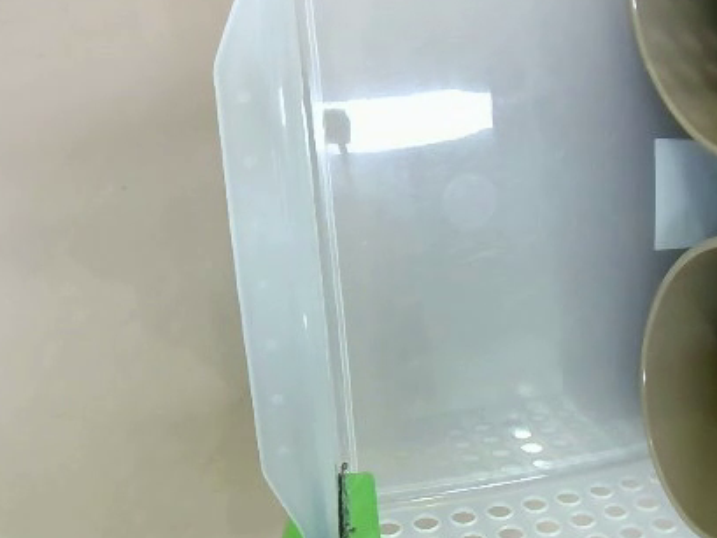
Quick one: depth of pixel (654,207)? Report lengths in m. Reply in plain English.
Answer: In this image, the depth of pixel (654,207) is roughly 0.194 m.
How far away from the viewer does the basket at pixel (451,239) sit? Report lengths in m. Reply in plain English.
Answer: Measured from the camera, the basket at pixel (451,239) is 0.188 m away.
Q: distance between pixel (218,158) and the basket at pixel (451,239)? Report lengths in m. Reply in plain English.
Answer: Between pixel (218,158) and the basket at pixel (451,239), the distance is 0.074 m.
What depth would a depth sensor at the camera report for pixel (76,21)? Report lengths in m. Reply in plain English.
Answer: Pixel (76,21) is at a depth of 0.178 m.
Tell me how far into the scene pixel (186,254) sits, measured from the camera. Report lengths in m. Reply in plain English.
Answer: The camera depth at pixel (186,254) is 0.194 m.
